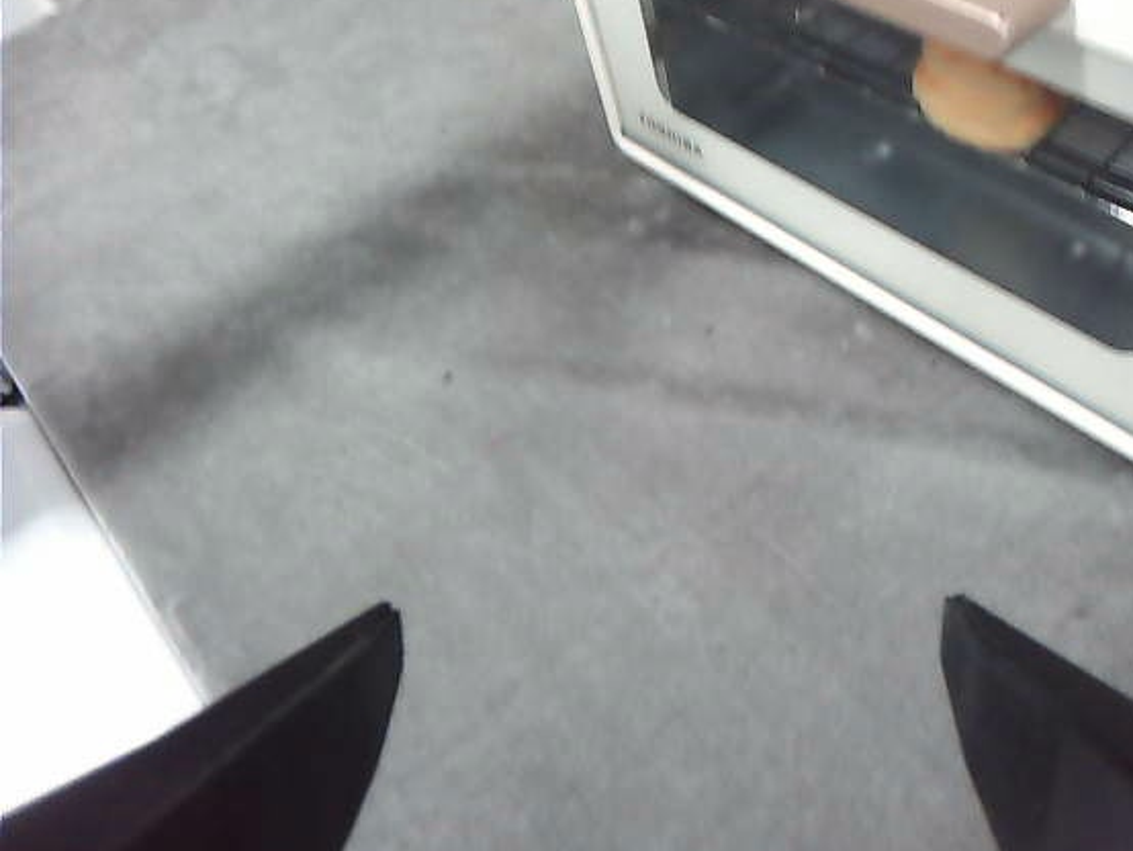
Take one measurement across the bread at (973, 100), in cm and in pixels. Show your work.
True span ≈ 4.9 cm
Opposite edges: (912, 75), (1048, 131)
Span in pixels = √((1048 − 912)² + (131 − 75)²) = 147 px
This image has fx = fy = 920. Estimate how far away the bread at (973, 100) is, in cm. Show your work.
Depth = focal length × true span ÷ span in pixels = 920 × 4.9 ÷ 147 = 30.7 cm
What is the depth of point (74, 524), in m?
0.41
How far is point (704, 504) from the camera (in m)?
0.37
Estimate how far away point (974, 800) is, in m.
0.30
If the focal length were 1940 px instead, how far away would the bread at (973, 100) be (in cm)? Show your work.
Depth = focal length × true span ÷ span in pixels = 1940 × 4.9 ÷ 147 = 64.7 cm
